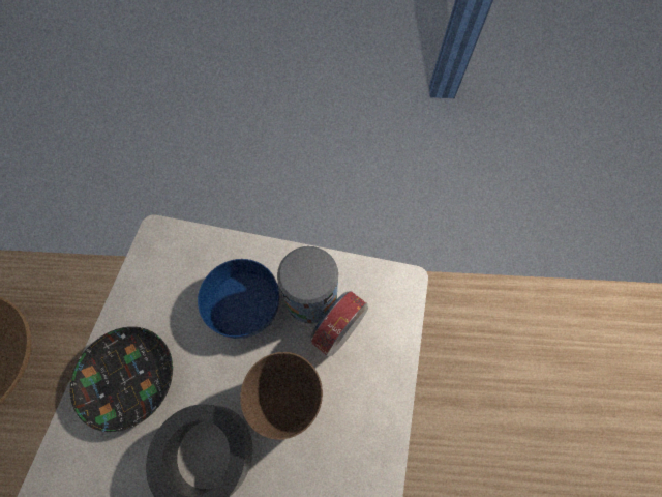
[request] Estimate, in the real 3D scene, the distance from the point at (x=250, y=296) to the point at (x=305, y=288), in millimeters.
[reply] 138 millimetres
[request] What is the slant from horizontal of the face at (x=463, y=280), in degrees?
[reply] 0 deg
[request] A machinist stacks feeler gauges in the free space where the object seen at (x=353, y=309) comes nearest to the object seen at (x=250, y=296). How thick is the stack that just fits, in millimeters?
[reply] 58 millimetres
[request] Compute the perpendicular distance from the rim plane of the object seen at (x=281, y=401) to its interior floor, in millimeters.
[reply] 79 millimetres
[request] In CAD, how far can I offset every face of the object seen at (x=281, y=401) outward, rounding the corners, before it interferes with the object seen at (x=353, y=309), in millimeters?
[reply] 26 millimetres
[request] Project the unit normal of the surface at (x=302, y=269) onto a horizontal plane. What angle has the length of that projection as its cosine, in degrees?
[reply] 90 deg
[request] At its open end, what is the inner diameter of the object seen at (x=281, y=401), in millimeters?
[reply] 89 millimetres
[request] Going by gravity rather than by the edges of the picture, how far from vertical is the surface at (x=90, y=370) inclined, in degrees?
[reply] 55 deg
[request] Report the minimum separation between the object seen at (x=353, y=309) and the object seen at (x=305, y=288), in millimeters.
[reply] 5 millimetres
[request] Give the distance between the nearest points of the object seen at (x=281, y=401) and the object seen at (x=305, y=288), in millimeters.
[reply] 53 millimetres
